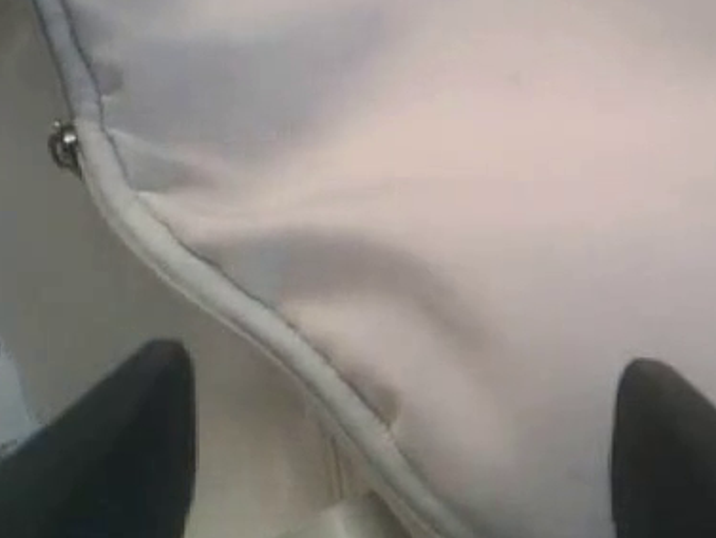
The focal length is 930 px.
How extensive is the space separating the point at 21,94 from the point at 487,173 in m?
0.138

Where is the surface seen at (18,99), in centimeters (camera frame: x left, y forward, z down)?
(10.0, 27.9, -5.0)

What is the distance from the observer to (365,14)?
27.7cm

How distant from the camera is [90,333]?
303 mm

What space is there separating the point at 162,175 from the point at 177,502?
13.0cm

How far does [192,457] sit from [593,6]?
207mm

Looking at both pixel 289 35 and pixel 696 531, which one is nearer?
pixel 696 531

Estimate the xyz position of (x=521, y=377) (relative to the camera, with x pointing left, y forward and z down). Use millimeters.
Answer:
(-34, 198, 23)

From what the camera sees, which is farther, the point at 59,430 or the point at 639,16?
the point at 639,16

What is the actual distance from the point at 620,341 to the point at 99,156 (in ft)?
0.426

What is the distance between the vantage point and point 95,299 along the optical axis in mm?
296

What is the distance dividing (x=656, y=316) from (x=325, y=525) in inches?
3.60

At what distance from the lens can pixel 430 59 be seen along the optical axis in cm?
27.2

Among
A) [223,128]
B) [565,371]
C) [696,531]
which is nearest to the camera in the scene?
[696,531]

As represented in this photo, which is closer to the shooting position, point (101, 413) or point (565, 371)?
point (101, 413)

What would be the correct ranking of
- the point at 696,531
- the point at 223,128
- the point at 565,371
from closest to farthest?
the point at 696,531, the point at 565,371, the point at 223,128

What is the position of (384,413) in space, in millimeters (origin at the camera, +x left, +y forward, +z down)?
(-6, 206, 31)

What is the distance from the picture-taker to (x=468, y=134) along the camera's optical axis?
257 millimetres

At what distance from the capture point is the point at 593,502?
19.2 centimetres

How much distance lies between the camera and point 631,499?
0.113 metres

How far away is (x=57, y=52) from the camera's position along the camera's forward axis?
0.233 metres

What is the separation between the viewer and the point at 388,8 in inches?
11.02

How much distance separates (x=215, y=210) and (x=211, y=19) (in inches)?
2.42
